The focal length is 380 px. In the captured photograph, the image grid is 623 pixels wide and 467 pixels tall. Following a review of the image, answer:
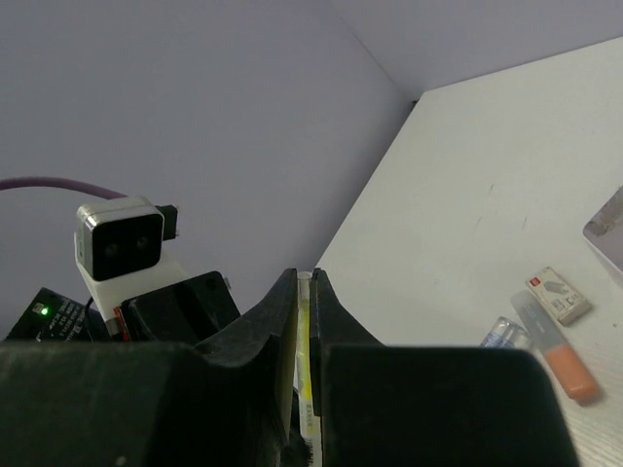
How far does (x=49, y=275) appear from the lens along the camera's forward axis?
56.9cm

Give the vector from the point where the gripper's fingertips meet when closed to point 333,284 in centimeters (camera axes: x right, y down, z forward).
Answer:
(3.0, 7.6, 52.9)

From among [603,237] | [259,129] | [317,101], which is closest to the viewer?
[603,237]

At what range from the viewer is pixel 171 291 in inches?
8.85

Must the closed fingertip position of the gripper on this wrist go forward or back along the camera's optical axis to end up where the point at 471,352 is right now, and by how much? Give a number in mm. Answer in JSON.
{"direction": "back", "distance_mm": 116}

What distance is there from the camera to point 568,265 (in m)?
0.396

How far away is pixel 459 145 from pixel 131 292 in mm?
573

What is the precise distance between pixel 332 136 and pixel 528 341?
551 mm

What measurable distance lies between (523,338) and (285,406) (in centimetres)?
38.3

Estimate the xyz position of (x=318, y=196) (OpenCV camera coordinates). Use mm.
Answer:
(-2, -72, 795)

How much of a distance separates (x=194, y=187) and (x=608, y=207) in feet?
1.912

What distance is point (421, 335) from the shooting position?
481mm

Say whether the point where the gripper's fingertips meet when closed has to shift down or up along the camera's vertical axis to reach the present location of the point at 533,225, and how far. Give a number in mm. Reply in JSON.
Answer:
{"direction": "up", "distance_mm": 26}

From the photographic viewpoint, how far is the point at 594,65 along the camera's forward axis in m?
0.525

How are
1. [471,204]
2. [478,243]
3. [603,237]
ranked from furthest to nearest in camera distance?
[471,204] > [478,243] > [603,237]

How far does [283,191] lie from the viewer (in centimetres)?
75.5

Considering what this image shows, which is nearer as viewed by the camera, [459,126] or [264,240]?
[459,126]

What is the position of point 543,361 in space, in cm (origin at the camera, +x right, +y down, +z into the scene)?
(21.2, 12.4, 35.9)

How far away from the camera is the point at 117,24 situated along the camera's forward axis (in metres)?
0.579

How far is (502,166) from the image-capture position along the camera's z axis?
1.784ft

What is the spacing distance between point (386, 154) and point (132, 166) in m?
0.487

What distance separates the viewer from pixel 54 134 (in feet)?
1.824

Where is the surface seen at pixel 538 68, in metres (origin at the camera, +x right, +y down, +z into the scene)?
(0.350, -0.259, 0.604)

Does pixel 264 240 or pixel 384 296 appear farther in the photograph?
pixel 264 240

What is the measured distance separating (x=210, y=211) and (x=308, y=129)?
0.836 feet

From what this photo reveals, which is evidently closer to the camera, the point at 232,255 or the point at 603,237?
the point at 603,237

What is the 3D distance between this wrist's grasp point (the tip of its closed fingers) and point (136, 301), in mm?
114
